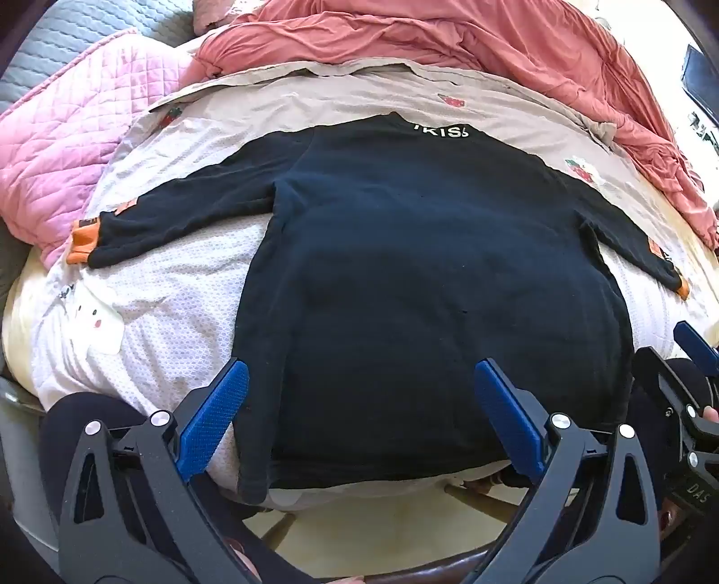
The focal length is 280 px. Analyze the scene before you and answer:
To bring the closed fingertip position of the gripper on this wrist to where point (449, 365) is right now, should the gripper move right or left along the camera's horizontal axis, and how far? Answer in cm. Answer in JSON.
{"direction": "right", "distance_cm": 6.8}

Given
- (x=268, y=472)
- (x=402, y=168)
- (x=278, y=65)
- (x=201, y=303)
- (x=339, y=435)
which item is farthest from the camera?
(x=278, y=65)

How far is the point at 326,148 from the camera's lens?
320mm

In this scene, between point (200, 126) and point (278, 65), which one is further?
point (278, 65)

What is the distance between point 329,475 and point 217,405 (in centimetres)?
13.4

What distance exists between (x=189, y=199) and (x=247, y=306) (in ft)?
0.607

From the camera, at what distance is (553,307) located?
0.219 m

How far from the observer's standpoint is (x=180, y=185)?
29.3 centimetres

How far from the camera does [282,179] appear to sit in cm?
27.1

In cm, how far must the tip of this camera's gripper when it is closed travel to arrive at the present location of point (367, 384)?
6.6

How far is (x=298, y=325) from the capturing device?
19.9 centimetres

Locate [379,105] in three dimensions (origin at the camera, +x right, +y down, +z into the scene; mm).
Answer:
(33, -302, 390)

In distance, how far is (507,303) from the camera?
8.65 inches

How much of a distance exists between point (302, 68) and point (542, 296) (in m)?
0.601

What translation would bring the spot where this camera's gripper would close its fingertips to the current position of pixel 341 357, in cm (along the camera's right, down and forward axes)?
(-1.2, 1.6, 6.2)

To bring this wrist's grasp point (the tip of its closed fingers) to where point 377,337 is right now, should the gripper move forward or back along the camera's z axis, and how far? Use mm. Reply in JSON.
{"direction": "forward", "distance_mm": 70}

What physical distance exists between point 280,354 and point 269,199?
0.541 ft

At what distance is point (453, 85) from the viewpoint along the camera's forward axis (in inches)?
18.89

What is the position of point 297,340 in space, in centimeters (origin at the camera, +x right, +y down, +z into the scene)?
(-4.4, 3.9, 19.5)

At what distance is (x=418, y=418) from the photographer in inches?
7.08

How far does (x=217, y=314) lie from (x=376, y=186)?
0.207m

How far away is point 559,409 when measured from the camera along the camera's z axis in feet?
0.595

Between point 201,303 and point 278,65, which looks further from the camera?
point 278,65

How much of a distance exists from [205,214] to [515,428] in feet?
1.009

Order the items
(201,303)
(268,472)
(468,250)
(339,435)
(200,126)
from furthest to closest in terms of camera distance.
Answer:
(200,126), (468,250), (201,303), (339,435), (268,472)

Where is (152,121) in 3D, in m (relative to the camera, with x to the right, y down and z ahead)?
(-0.405, -0.325, 0.354)

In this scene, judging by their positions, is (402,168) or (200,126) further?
(200,126)
